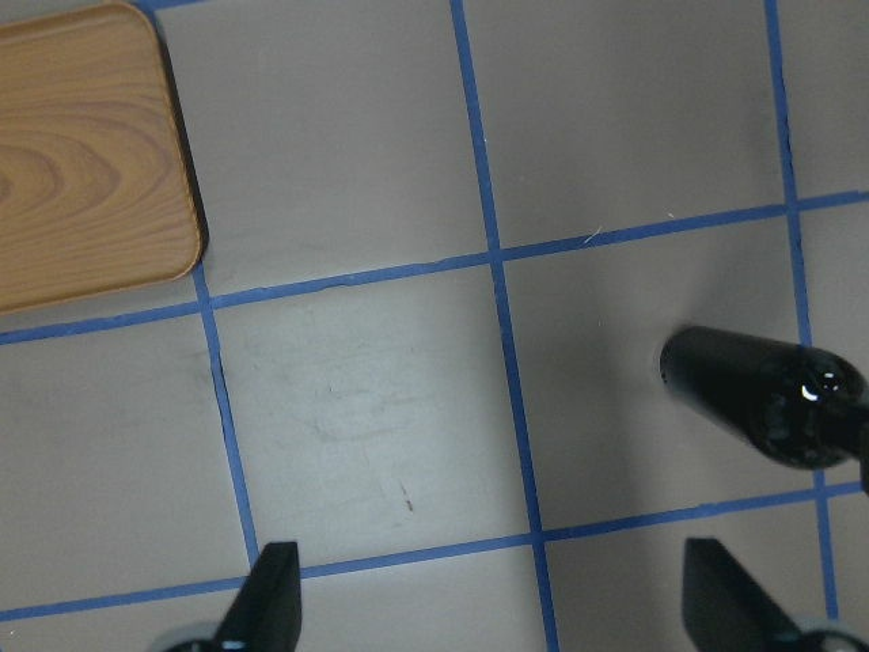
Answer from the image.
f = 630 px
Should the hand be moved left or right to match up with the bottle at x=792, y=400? Right, no doubt.
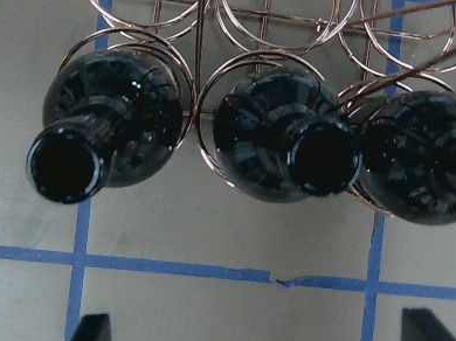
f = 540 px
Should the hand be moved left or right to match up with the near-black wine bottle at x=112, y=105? Left, no doubt.
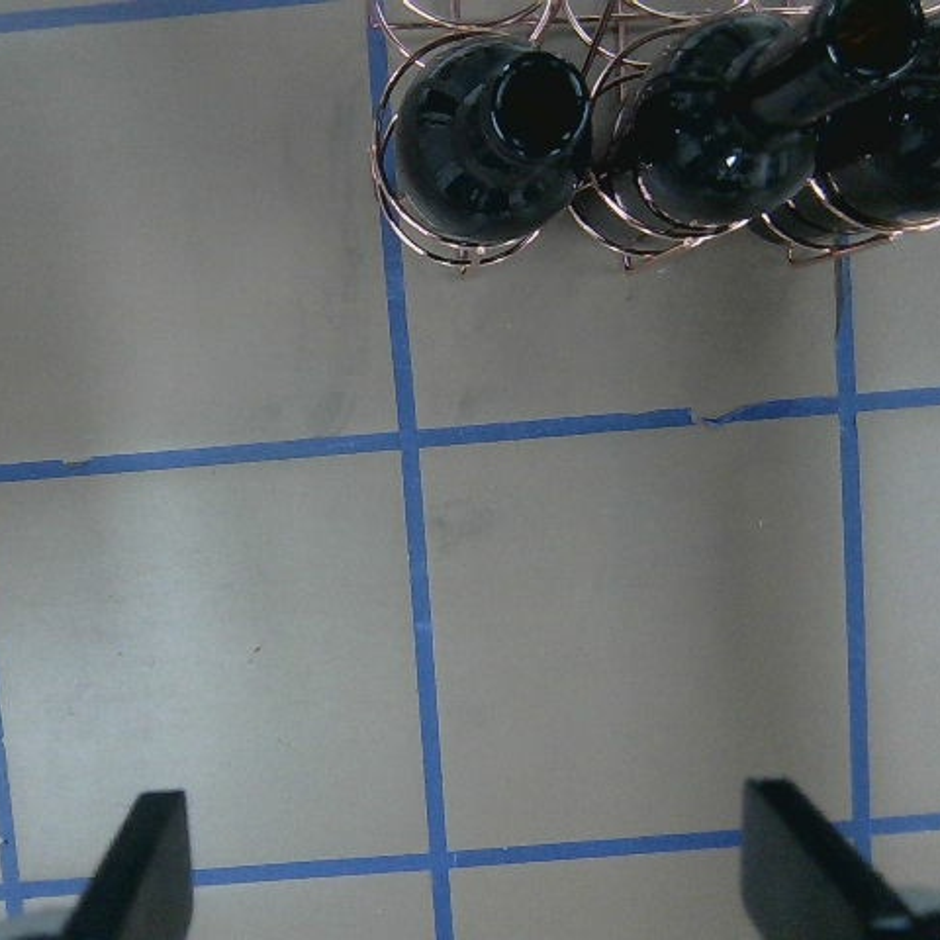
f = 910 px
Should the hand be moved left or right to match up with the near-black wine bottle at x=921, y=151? Right, no doubt.
